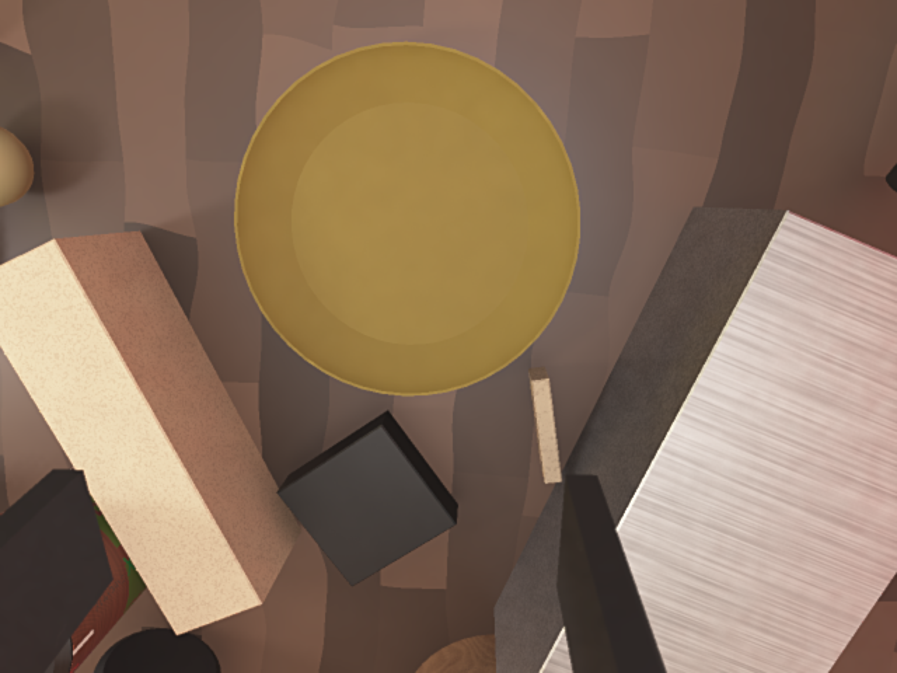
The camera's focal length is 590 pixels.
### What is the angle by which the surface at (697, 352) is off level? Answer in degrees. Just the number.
90

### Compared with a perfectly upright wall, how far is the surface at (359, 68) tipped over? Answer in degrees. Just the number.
53

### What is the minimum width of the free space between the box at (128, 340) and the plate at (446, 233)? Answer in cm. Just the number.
4.6

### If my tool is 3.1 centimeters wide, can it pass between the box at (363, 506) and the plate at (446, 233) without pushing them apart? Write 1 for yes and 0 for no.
0

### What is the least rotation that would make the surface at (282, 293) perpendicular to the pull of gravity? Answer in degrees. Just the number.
32

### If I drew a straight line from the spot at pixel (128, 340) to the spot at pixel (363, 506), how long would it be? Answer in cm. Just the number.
13.9

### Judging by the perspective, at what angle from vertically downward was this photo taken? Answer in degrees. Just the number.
13

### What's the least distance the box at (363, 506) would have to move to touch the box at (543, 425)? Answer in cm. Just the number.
5.1

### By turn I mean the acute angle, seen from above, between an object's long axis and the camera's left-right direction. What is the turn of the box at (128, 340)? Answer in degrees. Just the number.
66

